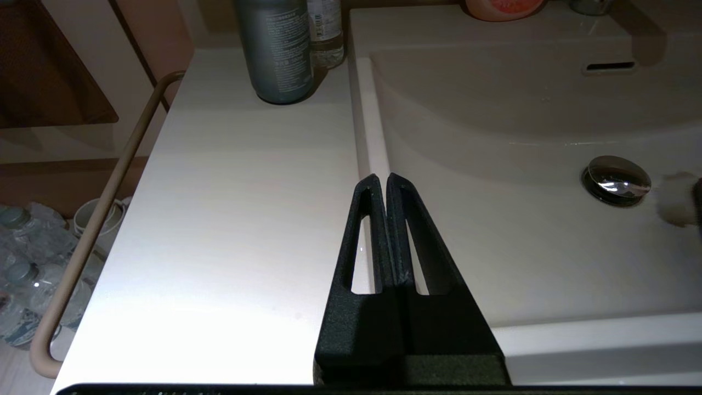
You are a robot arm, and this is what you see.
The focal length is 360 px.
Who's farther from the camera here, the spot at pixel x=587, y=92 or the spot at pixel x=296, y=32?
spot at pixel x=587, y=92
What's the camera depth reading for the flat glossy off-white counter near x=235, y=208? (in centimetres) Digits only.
32.2
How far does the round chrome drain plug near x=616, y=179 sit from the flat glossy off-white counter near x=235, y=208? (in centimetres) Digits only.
42.0
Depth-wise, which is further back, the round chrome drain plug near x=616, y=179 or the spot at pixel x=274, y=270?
round chrome drain plug near x=616, y=179
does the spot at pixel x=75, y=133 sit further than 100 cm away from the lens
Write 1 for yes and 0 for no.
0
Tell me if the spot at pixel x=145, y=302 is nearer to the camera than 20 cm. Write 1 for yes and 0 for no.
0
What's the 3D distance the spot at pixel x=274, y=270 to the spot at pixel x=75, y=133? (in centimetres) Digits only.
57.6
